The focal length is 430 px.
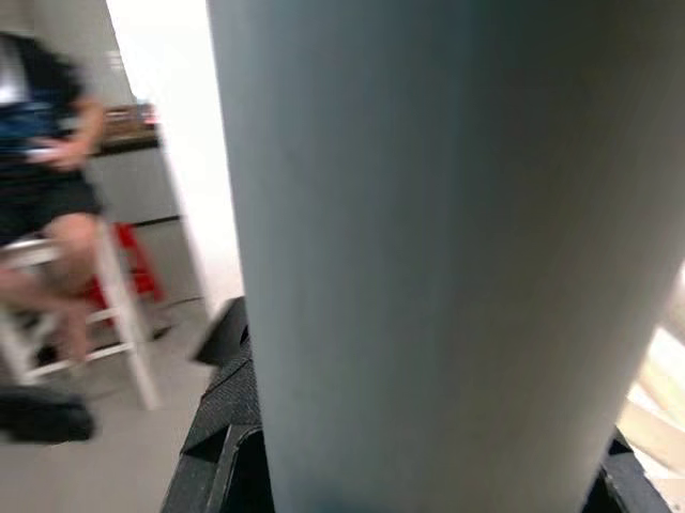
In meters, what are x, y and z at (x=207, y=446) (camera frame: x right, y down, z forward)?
(-0.020, 0.028, 0.064)

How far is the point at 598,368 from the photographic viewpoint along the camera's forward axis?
4.8 centimetres

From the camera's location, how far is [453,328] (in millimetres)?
44

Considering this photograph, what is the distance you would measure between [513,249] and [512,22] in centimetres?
1.9

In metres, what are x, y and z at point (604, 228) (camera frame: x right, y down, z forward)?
(0.024, -0.002, 0.039)

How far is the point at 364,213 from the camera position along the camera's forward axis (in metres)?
0.040

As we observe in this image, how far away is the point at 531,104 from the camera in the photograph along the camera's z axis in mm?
35

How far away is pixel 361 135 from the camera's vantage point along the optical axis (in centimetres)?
3.8

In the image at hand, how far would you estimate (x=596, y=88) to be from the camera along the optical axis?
0.036 meters

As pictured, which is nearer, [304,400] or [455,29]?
[455,29]

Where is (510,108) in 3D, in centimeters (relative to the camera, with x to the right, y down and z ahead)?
(1.4, -1.2, 3.5)

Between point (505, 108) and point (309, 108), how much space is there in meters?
0.017

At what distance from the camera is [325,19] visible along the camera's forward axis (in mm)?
36

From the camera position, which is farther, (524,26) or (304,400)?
(304,400)

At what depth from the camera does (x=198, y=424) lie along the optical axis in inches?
2.63

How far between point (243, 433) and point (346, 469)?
17 millimetres

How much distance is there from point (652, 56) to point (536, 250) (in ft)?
0.059

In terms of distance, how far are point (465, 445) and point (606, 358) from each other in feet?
0.062

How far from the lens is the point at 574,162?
3.7 centimetres
